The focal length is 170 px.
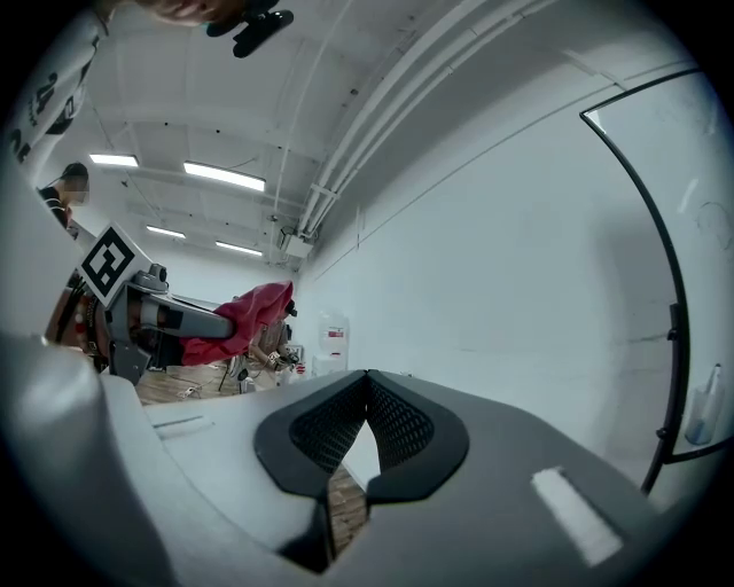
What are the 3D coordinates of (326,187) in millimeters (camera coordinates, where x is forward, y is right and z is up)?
(1963, -538, 1229)

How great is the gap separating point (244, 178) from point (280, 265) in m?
4.012

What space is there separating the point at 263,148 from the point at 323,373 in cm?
316.3

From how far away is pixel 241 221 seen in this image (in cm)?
340.8

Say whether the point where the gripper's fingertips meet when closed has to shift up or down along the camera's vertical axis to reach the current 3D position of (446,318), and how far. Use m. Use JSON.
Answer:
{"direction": "down", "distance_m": 0.121}

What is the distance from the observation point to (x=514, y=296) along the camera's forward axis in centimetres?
59.8

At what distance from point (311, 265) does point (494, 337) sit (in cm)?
403.4

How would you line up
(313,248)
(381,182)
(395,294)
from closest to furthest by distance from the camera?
1. (395,294)
2. (381,182)
3. (313,248)

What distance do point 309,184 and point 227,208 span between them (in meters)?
1.973

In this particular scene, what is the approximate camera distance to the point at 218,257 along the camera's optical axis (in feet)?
13.665

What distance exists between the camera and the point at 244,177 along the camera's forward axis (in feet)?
5.442

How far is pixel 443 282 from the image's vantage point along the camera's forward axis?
3.066 feet

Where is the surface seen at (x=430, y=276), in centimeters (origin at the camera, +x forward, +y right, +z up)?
(102.2, 37.5, 5.3)

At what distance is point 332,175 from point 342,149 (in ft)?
1.892

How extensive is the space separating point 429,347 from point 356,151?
177.8 cm

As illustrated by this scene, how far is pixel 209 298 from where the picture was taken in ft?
12.610

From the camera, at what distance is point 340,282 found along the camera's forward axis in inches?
89.83

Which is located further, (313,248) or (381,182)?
(313,248)

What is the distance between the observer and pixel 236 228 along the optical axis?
358.8cm

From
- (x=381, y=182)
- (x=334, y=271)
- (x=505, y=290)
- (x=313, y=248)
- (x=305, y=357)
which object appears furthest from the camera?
(x=313, y=248)

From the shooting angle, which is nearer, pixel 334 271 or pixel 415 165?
pixel 415 165

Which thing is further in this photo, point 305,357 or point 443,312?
point 305,357

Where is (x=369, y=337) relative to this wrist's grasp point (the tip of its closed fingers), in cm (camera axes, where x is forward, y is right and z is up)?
(132.5, 1.2, -39.0)

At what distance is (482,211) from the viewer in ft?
2.580

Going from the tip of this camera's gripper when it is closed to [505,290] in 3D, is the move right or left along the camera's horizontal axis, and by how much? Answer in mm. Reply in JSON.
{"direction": "right", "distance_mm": 595}

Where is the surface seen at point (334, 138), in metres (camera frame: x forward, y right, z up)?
(1.770, -0.442, 1.862)

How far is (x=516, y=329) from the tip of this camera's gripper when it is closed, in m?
0.764
